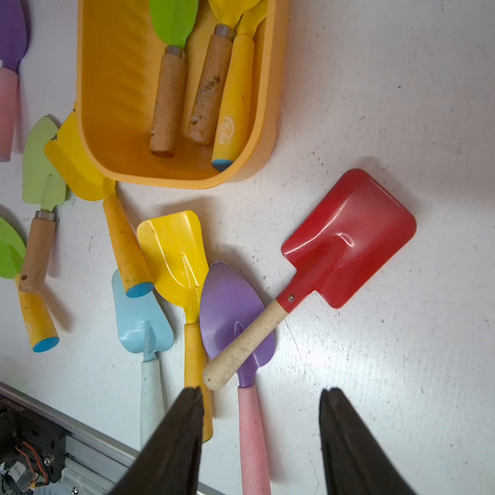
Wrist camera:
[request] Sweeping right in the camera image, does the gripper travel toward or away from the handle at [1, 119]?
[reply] away from
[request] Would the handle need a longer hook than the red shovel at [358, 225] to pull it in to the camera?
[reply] yes
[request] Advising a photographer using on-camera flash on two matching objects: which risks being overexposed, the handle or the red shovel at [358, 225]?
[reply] the red shovel
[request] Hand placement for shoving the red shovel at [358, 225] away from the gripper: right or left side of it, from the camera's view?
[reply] left
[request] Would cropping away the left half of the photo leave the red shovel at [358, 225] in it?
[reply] yes
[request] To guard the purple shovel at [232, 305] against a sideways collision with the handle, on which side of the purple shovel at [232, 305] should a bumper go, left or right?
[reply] left
